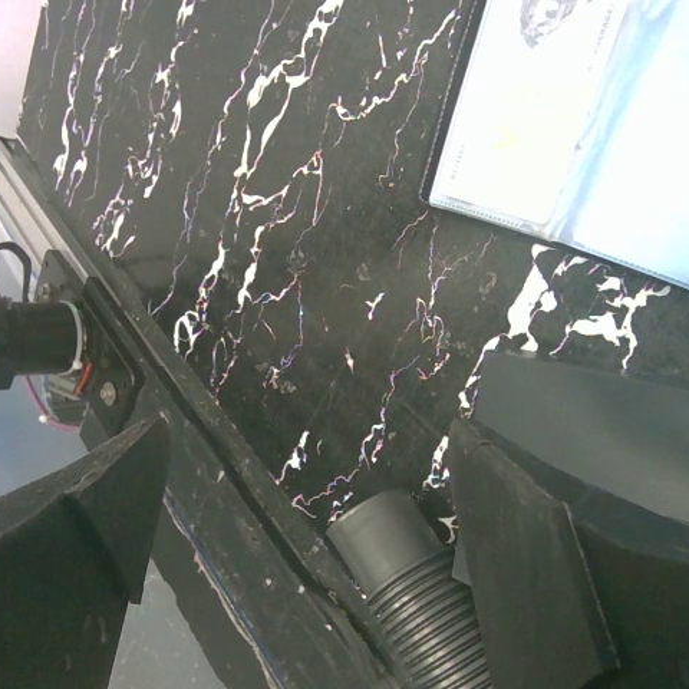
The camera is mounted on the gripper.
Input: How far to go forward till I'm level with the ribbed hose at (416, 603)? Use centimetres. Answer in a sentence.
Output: Depth-wise, along the approach, the ribbed hose at (416, 603) lies in front of the fingers by 0.6 centimetres.
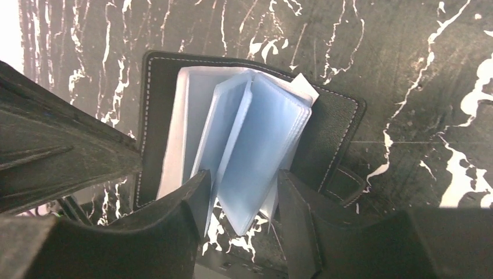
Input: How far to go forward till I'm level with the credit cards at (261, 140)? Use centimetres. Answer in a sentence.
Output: Depth-wise, along the approach, the credit cards at (261, 140) lies in front of the fingers by 1.2 centimetres.
